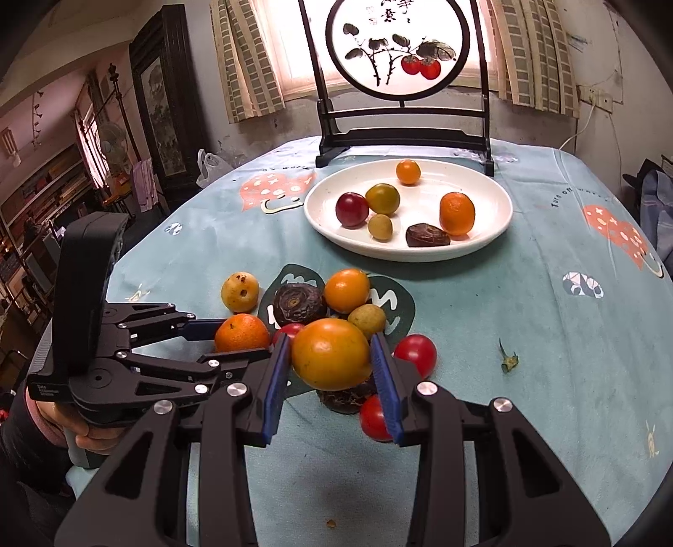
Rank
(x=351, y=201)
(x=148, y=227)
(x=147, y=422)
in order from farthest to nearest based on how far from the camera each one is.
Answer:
1. (x=148, y=227)
2. (x=351, y=201)
3. (x=147, y=422)

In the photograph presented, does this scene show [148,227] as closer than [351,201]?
No

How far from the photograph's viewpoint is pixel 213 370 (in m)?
0.136

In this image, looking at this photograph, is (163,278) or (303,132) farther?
(303,132)

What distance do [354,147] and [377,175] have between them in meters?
0.245

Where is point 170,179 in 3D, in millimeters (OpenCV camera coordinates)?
(-1162, -687, 1495)

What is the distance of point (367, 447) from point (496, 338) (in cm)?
11.9

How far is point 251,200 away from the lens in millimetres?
419

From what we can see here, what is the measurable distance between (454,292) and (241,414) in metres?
0.192

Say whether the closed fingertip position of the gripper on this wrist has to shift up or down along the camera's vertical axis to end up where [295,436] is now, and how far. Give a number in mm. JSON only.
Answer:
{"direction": "down", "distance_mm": 67}

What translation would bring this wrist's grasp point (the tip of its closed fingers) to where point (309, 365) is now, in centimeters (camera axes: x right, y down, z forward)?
(-1.2, 0.4, -2.0)

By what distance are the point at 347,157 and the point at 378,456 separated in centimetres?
52.7

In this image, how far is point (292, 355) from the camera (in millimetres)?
117

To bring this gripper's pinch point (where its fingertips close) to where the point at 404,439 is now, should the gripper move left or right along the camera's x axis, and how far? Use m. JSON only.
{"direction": "right", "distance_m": 0.020}

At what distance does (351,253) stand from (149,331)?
0.202 m

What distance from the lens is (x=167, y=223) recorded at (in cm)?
43.3

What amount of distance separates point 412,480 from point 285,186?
0.450 meters

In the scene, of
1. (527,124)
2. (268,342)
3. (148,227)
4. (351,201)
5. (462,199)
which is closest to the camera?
(268,342)

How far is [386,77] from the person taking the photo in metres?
0.394

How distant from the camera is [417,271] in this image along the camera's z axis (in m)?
0.233

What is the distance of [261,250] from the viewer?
0.305 metres

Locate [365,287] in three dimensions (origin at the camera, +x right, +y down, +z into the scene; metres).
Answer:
(0.025, 0.009, 0.201)

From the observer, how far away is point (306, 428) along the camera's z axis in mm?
145

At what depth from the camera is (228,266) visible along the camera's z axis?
0.958 ft

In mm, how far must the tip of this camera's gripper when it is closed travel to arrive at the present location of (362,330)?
53

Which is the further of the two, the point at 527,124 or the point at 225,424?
the point at 527,124

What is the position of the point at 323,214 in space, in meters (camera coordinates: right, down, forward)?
(-0.013, -0.075, 0.314)
